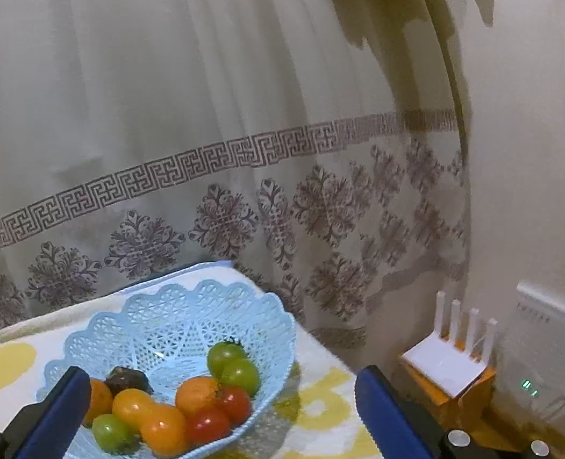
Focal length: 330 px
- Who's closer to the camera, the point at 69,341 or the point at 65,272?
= point at 69,341
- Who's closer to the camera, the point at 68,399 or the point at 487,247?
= point at 68,399
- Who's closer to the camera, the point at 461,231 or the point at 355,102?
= point at 355,102
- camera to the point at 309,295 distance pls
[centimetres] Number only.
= 63.3
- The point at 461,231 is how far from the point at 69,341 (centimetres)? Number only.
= 86.0
